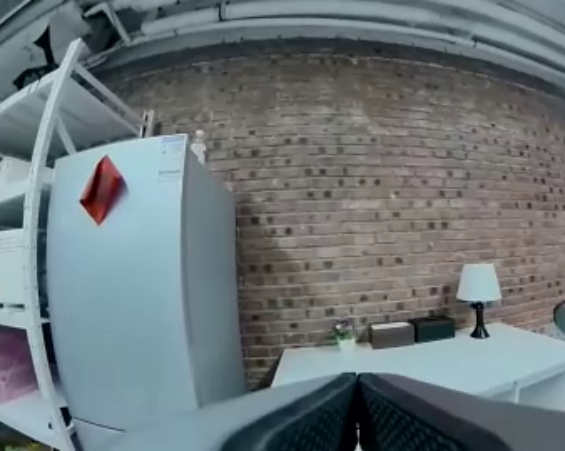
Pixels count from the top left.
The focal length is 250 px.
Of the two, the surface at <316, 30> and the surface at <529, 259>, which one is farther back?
surface at <316, 30>
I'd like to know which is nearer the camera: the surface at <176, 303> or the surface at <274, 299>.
surface at <176, 303>
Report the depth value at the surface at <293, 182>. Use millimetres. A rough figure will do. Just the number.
1290
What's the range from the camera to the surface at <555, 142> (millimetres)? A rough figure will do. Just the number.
1136
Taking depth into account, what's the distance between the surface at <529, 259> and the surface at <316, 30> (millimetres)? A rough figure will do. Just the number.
1943
